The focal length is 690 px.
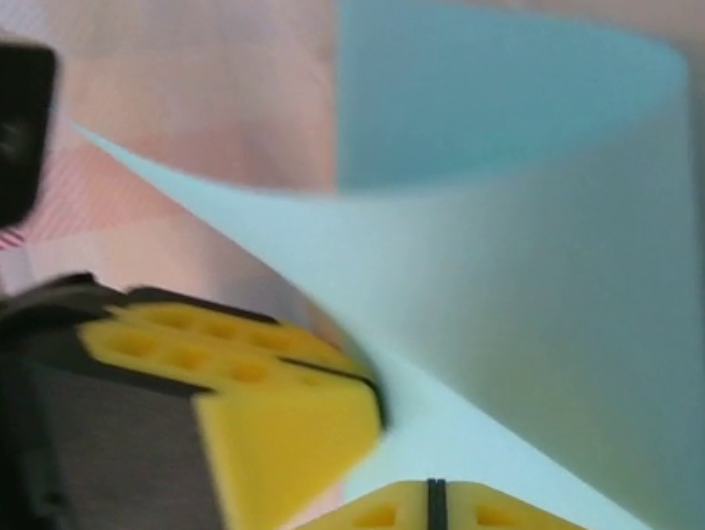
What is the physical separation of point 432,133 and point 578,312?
4.4 cm

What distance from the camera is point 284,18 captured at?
0.15 metres

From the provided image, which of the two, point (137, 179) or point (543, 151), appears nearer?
point (543, 151)

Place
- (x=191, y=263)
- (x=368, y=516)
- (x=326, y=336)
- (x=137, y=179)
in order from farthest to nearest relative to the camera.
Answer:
(x=137, y=179)
(x=191, y=263)
(x=326, y=336)
(x=368, y=516)

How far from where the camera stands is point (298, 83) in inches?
6.06

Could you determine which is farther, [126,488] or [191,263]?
[191,263]

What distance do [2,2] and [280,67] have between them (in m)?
0.38

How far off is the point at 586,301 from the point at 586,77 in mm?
29

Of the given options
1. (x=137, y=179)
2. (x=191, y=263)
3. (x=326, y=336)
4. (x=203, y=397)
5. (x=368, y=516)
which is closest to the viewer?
(x=368, y=516)

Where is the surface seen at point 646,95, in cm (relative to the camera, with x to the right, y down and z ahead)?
(3.6, -2.1, 8.0)

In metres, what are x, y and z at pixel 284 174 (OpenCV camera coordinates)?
(-0.016, -0.022, 0.170)

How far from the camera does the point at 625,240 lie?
0.08 metres

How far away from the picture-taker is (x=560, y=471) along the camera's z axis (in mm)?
107

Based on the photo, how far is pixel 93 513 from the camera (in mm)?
142

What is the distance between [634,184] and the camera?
8.0 centimetres

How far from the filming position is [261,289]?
203 mm

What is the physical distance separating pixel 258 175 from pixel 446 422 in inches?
3.37

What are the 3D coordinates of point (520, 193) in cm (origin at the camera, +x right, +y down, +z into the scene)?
(2.3, -1.0, 9.1)

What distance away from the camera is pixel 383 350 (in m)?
0.15

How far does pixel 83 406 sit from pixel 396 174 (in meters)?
0.07

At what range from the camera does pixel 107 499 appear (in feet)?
0.46

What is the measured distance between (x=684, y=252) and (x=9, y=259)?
0.71 meters

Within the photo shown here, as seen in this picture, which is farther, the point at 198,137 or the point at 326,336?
the point at 198,137
